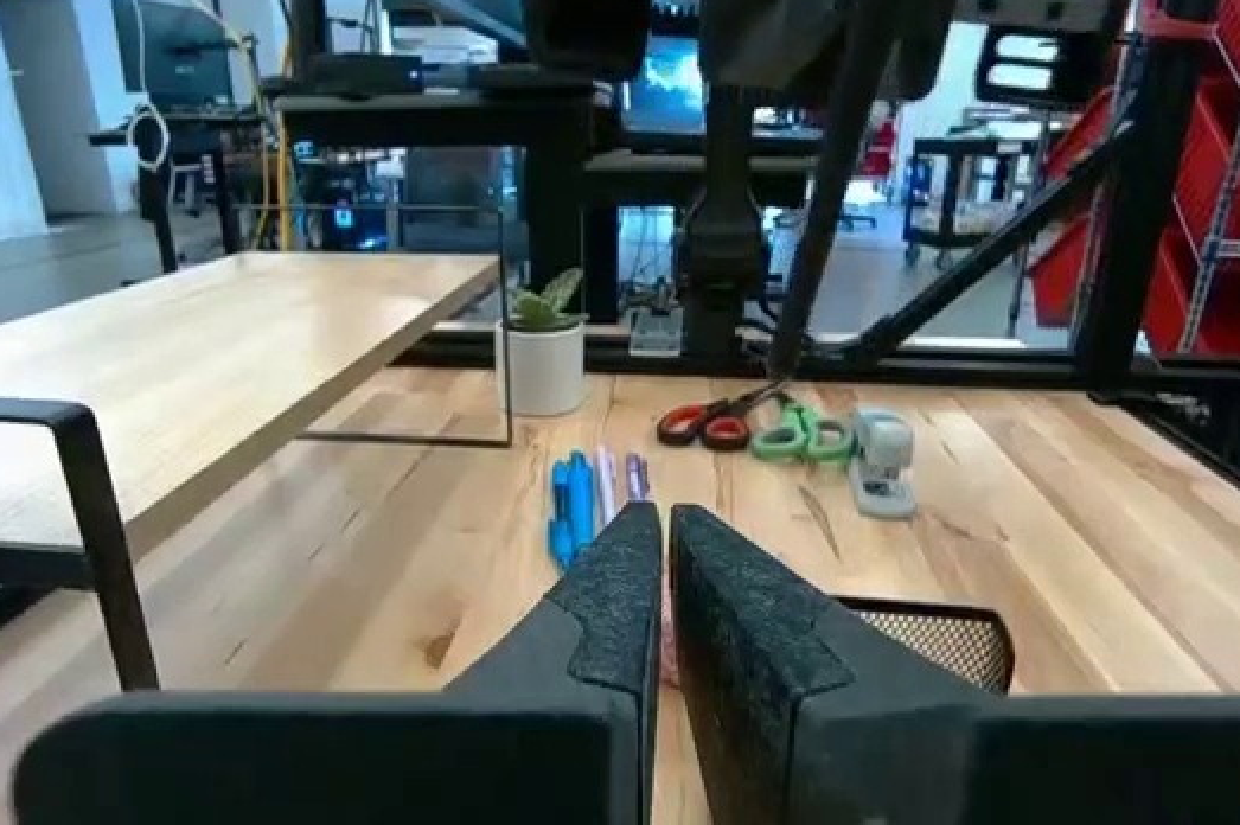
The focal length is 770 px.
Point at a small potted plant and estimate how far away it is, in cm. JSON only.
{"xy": [537, 337], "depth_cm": 63.4}
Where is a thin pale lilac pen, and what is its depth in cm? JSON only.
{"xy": [605, 456], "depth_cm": 57.2}
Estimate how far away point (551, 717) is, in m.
0.034
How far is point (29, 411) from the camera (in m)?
0.158
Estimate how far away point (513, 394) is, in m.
0.657
